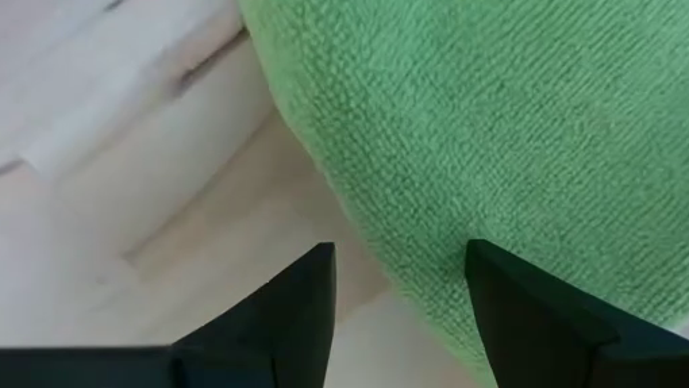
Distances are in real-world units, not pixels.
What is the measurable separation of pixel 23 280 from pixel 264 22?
8.7cm

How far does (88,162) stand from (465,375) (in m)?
0.131

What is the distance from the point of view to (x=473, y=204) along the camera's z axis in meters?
0.115

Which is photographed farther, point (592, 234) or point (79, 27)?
point (592, 234)

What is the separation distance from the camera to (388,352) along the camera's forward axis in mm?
140

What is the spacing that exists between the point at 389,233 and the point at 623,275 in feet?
0.234

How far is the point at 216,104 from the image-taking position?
0.110 meters

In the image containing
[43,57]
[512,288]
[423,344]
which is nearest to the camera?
[512,288]

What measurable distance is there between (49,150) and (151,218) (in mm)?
28

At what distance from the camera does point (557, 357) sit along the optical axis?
0.066 metres

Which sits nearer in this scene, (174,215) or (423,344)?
(174,215)

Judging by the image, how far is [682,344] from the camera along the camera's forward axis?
0.058 meters

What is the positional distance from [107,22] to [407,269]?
0.094 m

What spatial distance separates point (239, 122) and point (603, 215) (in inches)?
4.15

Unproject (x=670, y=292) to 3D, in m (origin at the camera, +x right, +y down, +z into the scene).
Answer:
(0.094, 0.028, 0.122)

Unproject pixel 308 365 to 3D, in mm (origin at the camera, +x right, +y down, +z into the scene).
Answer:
(-6, 29, 76)

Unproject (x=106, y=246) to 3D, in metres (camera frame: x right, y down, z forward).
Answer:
(-0.061, 0.013, 0.113)

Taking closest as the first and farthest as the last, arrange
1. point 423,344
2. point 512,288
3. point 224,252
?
point 512,288
point 224,252
point 423,344

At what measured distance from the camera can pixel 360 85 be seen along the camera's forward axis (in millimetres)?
103

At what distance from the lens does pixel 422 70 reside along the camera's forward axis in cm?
10.9

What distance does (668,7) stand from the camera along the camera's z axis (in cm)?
12.0

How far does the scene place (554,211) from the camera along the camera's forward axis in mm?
123

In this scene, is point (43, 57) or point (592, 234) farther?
point (592, 234)
